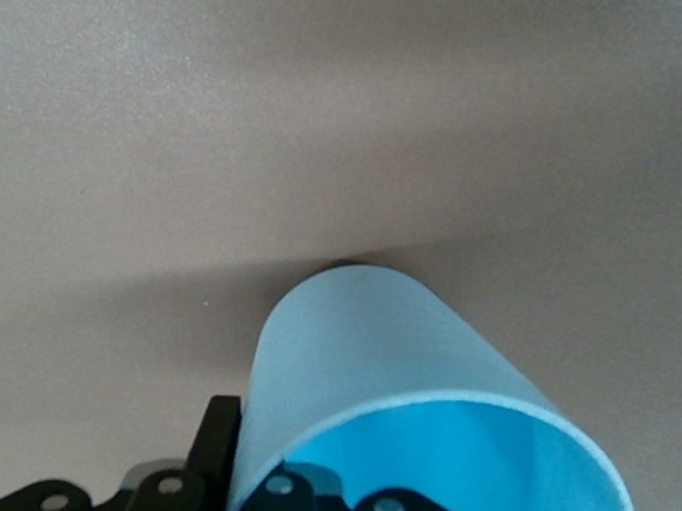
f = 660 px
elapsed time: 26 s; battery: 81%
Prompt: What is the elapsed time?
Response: 26 s

Prompt: I'm trying to tell which is farther from the camera, the surface at <546, 448> or the cup at pixel <382, 351>. Answer in JSON.
Response: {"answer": "surface at <546, 448>"}

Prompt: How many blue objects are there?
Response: One

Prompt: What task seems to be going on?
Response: Gripping a blue cup

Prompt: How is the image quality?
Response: The image is slightly soft and grainy, with fairly dim lighting.

Prompt: Identify whichever of the surface at <159, 223> and the surface at <403, 317> lies farther from the camera. Answer in JSON.
Response: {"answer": "surface at <159, 223>"}

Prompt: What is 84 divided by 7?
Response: 12

